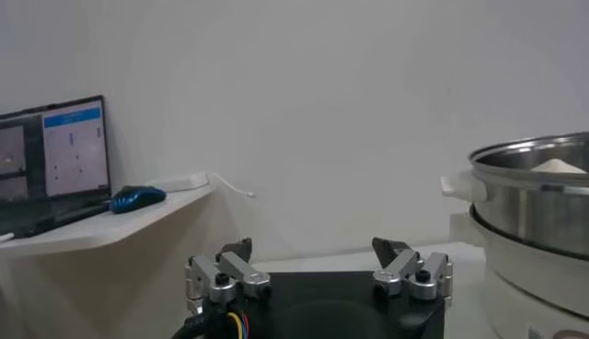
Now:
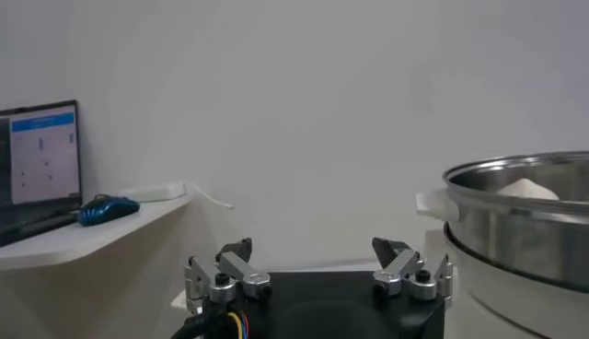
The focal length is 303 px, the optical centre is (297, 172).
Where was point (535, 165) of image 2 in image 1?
[566, 145]
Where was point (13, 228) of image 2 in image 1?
[51, 217]
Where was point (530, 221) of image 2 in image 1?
[563, 197]
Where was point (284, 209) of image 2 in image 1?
[305, 197]
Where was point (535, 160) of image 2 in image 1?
[566, 140]
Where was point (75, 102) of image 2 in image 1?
[101, 97]
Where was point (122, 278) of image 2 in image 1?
[150, 266]
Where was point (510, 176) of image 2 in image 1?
[539, 157]
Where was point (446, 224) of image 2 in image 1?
[472, 206]
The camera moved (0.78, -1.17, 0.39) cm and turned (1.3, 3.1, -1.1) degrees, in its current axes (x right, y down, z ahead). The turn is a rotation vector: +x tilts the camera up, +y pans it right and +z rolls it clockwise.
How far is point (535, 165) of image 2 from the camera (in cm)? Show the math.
Match in image 1: (566, 145)
Lens distortion: small
Corrected for the turn = (566, 145) rotated by (-1.3, -3.1, 1.1) degrees = (538, 158)
Parallax in y = 158 - 165 = -7 px, too small to triangulate
Depth ≈ 44.2 cm
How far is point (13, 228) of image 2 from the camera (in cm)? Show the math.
Match in image 1: (51, 217)
Lens distortion: small
Corrected for the turn = (51, 217) rotated by (-1.3, -3.1, 1.1) degrees = (21, 221)
Parallax in x = 21 - 13 = 8 px, too small to triangulate
Depth ≈ 50.4 cm
